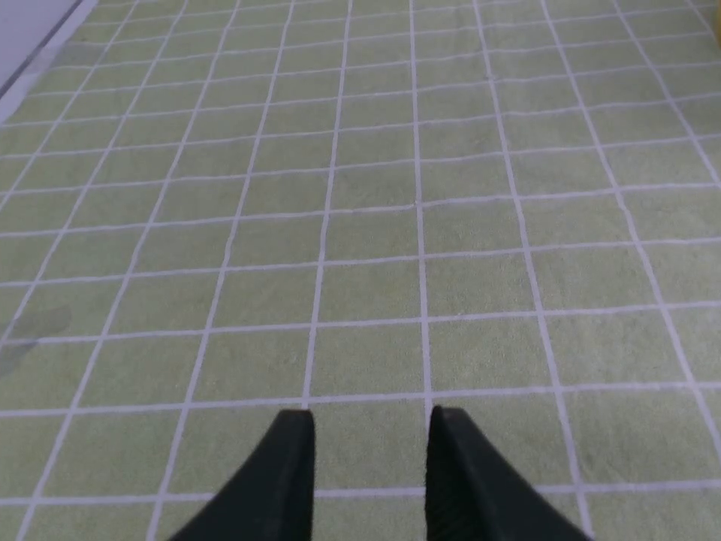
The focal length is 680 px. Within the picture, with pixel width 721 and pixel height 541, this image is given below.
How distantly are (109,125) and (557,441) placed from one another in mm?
350

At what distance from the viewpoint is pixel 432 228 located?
335 millimetres

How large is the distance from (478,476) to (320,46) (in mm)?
451

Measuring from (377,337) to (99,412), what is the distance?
118mm

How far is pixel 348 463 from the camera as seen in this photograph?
24.4 centimetres

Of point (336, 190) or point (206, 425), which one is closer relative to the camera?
point (206, 425)

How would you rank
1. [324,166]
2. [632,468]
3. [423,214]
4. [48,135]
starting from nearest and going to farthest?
1. [632,468]
2. [423,214]
3. [324,166]
4. [48,135]

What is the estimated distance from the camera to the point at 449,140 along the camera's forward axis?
15.33 inches

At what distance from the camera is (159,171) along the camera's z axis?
1.313 feet

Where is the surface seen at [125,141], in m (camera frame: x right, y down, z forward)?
(-0.150, -0.082, 0.429)

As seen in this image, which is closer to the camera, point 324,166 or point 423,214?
point 423,214

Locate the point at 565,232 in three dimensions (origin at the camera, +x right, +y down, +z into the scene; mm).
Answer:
(96, -18, 323)

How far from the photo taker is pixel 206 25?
1.796 feet

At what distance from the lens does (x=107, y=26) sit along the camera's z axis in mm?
567

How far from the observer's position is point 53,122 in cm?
45.8

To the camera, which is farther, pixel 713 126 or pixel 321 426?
pixel 713 126

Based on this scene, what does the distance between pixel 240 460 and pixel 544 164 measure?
221 millimetres

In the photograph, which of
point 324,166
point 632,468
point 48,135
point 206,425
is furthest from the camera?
point 48,135

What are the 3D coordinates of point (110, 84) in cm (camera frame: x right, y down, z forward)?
(-18.1, -13.5, 49.0)

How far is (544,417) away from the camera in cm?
25.0

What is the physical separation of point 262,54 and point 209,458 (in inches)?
13.18

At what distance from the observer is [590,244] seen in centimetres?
31.5

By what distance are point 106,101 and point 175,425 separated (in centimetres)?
29.4
